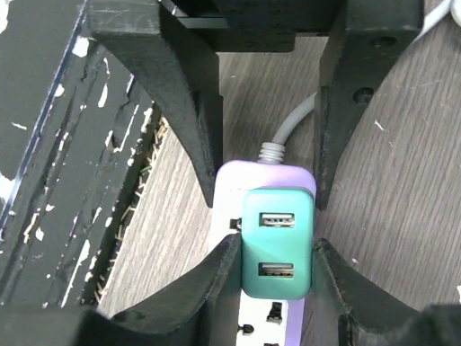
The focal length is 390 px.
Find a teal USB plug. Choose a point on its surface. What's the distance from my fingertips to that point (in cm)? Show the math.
Where the fingertips would meet: pixel (274, 246), depth ≈ 14.9 cm
Teal USB plug: pixel (278, 208), depth ≈ 13.8 cm
Forward = object depth - fingertip depth = 13.8 - 14.9 = -1.1 cm
Right of the fingertips ≈ 0.1 cm
Down from the fingertips ≈ -1.5 cm
Straight-line distance = √(forward² + right² + down²) = √((-1.1)² + 0.1² + (-1.5)²) = 1.9 cm
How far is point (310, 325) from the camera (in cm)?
21.7
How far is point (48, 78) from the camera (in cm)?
22.8
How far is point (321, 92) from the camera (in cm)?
17.2
